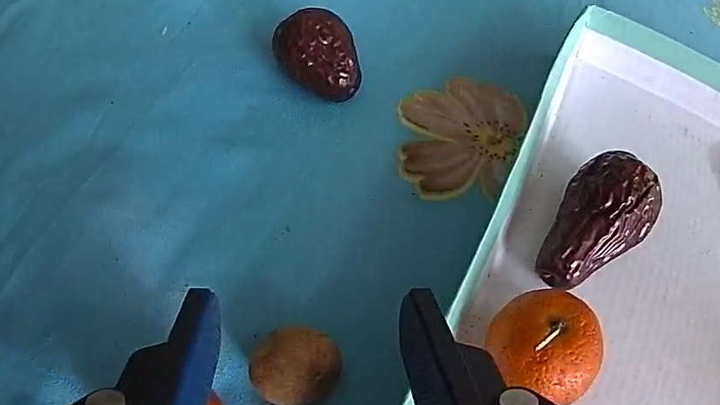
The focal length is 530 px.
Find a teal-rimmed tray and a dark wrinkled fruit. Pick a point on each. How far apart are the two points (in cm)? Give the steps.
Teal-rimmed tray: pixel (567, 61), depth ≈ 20.2 cm
Dark wrinkled fruit: pixel (318, 54), depth ≈ 21.5 cm
Difference in the image plane ≈ 10.5 cm
Depth difference = 21.5 - 20.2 = 1.3 cm
Straight-line distance = √(difference in the image plane² + depth difference²) = √(10.5² + 1.3²) = 10.6 cm
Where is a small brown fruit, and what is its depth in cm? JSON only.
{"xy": [295, 366], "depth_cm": 13.9}
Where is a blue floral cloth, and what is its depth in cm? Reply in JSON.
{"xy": [100, 126], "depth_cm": 21.9}
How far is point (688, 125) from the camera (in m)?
0.20
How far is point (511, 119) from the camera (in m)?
0.22
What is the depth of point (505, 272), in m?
0.17
